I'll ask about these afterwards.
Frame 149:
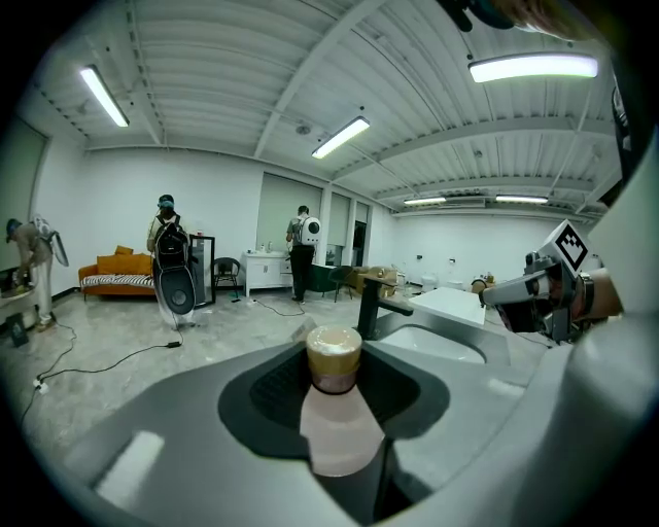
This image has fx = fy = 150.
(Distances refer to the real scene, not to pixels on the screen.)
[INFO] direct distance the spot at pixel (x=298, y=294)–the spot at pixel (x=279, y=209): 6.4 feet
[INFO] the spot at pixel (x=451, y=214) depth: 12.8 feet
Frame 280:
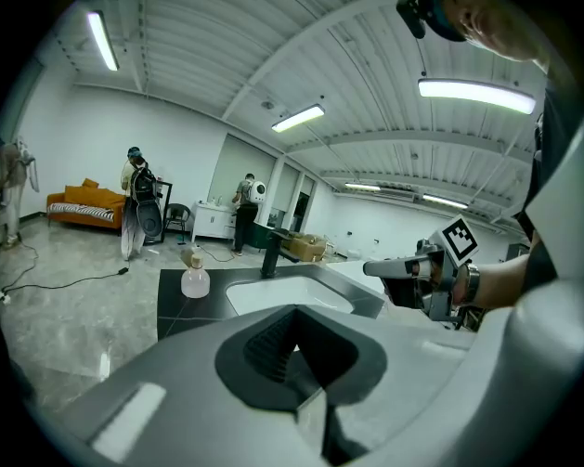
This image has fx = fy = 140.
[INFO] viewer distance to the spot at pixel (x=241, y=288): 1.4 feet
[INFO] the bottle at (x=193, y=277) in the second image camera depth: 1.0 feet
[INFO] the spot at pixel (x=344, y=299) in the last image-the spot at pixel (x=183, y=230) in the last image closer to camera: the spot at pixel (x=344, y=299) in the last image
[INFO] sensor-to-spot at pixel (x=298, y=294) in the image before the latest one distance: 8.5 feet
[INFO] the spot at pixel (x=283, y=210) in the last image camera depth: 14.7 feet
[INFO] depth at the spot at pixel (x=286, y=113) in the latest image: 7.0 feet
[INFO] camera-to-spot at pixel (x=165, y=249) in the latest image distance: 5.8 feet
